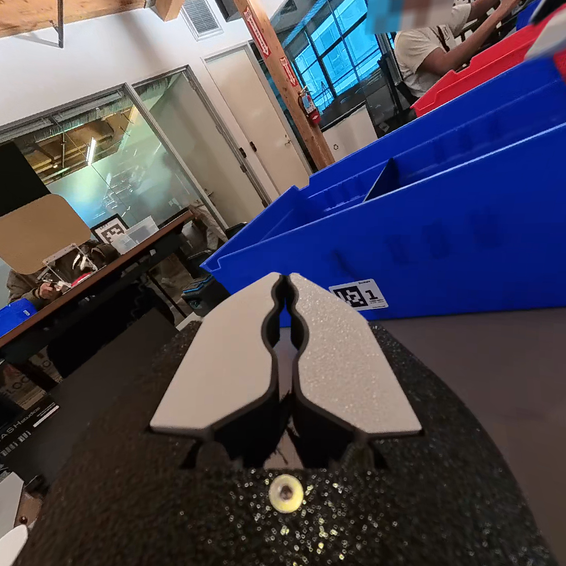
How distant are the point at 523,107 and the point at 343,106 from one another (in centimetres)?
525.8

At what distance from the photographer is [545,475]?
0.350ft

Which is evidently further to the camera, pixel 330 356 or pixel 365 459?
pixel 330 356

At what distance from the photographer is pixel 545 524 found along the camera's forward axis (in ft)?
0.316

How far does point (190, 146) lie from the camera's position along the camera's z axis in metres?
4.069

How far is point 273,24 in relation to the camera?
14.980 feet

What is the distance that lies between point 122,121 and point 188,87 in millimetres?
1104

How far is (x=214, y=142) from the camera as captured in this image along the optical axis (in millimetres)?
4286

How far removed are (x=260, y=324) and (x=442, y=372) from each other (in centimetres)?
13.1

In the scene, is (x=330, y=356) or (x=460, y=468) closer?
(x=460, y=468)

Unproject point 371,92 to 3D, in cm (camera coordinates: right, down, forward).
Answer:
(133.0, -282.1, 439.7)

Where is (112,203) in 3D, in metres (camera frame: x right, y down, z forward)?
(-2.032, -0.924, 3.452)

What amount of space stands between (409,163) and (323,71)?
18.617 feet

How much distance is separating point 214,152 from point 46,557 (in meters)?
4.756

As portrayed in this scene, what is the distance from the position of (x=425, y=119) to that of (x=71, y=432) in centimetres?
56.4

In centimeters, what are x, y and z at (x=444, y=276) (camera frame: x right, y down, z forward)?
(10.3, -0.3, 18.0)

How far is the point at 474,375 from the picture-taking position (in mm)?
154

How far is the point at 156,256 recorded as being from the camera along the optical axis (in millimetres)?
1552

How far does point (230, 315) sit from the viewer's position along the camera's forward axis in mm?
97

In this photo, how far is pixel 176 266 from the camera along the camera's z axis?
5016 mm

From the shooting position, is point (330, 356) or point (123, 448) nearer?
point (123, 448)
